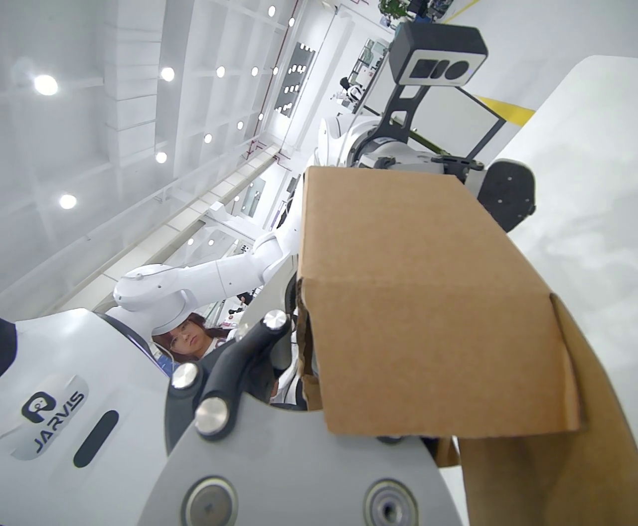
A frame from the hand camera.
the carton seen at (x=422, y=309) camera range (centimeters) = 6.7
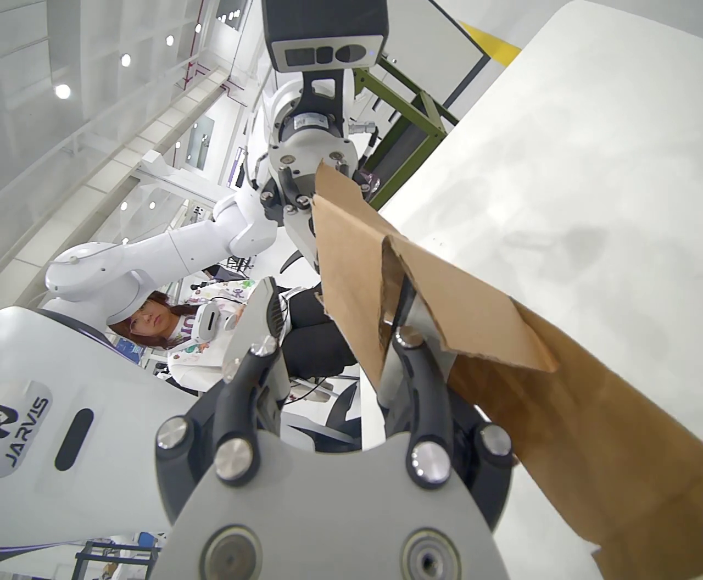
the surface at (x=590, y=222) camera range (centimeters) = 24.0
